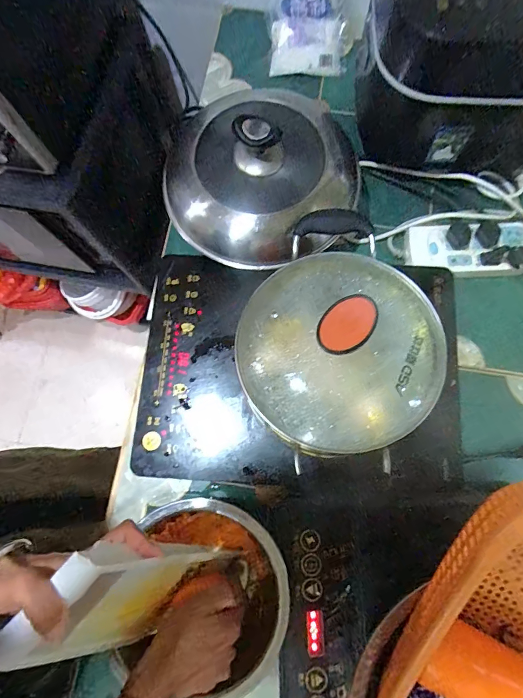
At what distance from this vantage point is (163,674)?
351 mm

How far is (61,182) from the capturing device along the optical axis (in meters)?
0.695

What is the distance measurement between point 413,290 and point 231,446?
0.284 metres

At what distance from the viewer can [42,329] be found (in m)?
1.464

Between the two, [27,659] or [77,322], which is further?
[77,322]

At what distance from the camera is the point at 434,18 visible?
451mm

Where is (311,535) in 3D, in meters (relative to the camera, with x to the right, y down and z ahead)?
(0.059, 0.213, 0.446)

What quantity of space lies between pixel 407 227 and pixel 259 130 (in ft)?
0.839

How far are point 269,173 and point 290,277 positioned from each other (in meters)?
0.146

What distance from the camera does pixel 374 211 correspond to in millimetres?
622

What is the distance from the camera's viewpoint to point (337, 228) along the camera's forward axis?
1.408ft

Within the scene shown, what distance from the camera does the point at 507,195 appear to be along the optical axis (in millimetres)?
561

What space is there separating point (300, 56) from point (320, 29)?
0.153 feet

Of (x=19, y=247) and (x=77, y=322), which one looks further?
(x=77, y=322)

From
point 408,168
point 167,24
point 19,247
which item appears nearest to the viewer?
point 408,168

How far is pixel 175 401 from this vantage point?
1.686 ft

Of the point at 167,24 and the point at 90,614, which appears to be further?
the point at 167,24

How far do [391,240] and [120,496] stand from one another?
522 millimetres

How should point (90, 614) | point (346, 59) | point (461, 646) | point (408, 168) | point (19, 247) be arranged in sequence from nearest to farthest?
1. point (461, 646)
2. point (90, 614)
3. point (408, 168)
4. point (346, 59)
5. point (19, 247)

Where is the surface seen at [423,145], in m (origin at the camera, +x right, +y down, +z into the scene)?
(0.224, -0.279, 0.528)

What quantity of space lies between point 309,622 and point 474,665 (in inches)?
7.36

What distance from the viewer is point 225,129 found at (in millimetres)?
520

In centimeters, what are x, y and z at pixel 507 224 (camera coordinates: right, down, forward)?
(35.4, -17.8, 54.5)
